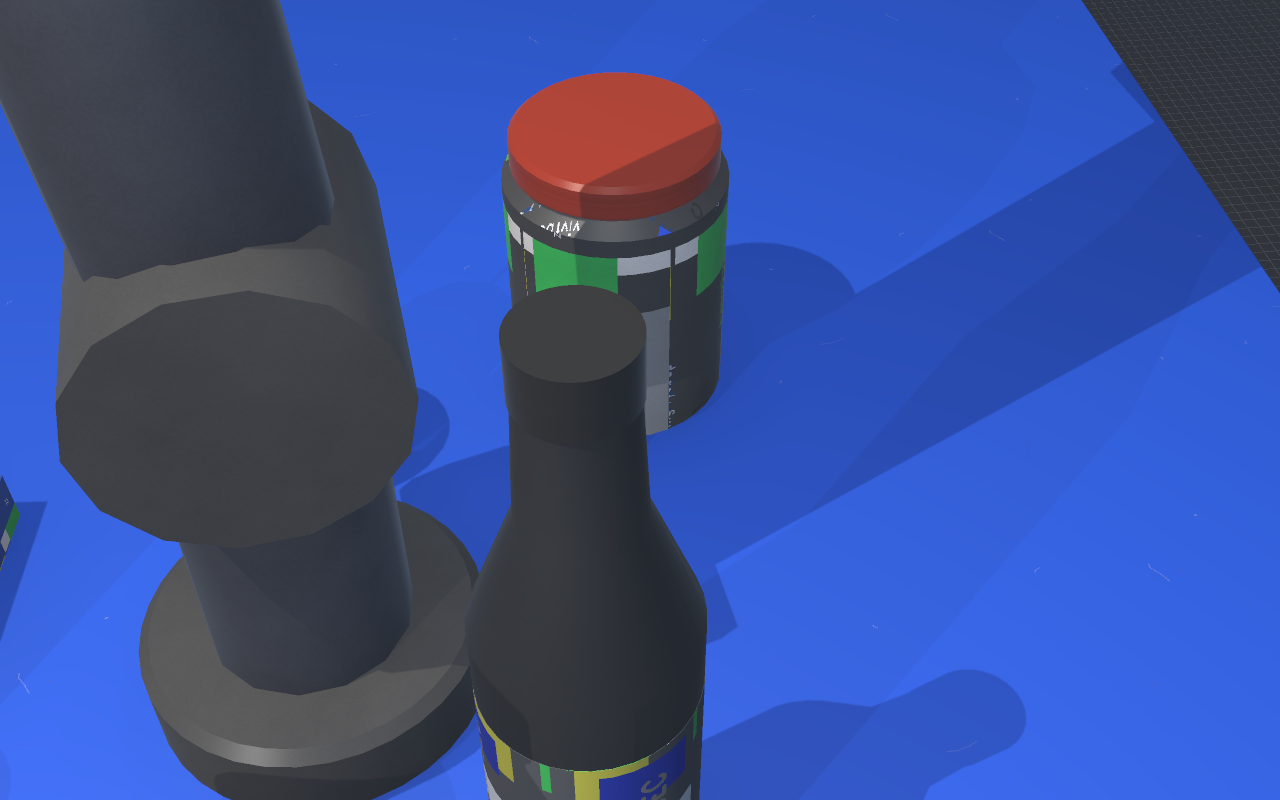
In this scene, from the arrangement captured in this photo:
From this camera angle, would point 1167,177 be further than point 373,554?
Yes

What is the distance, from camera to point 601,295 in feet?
0.993

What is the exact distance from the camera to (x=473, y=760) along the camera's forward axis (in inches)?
19.19

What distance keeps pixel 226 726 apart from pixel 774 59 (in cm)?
50.0

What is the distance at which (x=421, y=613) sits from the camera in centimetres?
48.8

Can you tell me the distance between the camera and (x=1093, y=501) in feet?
1.870

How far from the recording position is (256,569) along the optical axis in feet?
1.382

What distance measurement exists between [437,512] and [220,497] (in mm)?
193

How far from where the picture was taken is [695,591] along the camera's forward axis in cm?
35.3

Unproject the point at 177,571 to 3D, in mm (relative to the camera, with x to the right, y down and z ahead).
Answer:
(-160, 59, 501)

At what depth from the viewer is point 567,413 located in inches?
11.40

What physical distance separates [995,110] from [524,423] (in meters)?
0.542

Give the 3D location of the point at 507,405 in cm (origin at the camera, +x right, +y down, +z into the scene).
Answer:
(-2.7, 0.1, 30.1)

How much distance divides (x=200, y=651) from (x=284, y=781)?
54 mm

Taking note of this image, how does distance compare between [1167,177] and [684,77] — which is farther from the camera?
[684,77]

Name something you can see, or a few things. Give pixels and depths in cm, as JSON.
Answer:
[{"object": "jar", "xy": [627, 217], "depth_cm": 51.5}]

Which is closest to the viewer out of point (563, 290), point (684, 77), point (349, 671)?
point (563, 290)

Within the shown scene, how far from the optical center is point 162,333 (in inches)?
13.27
